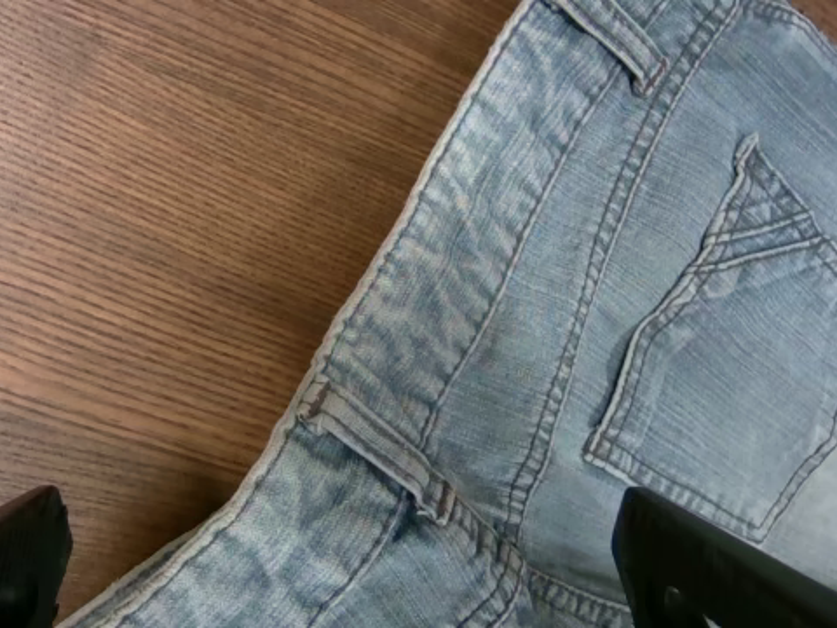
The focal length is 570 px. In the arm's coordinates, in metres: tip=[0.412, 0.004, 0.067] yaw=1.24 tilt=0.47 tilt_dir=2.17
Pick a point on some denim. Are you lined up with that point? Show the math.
Denim: pixel (618, 328)
Spot straight below the gripper: (267, 404)
Gap right in the image ≈ 0.129 m
Gap up in the image ≈ 0.020 m
Image right, in the arm's axes = (cos(yaw), sin(yaw)) = (cos(1.24), sin(1.24)) = (0.325, 0.946)
Image up, in the arm's axes = (-sin(yaw), cos(yaw)) = (-0.946, 0.325)
Move = gap right · image right + gap up · image up = 0.129 · (0.325, 0.946) + 0.020 · (-0.946, 0.325) = (0.023, 0.129) m
Target = tip + move = (0.412, 0.004) + (0.023, 0.129) = (0.435, 0.133) m
Length of the move = √(0.023² + 0.129²) = 0.131 m
Lined up (within 0.02 m)? 0.131 ≥ 0.02, so no
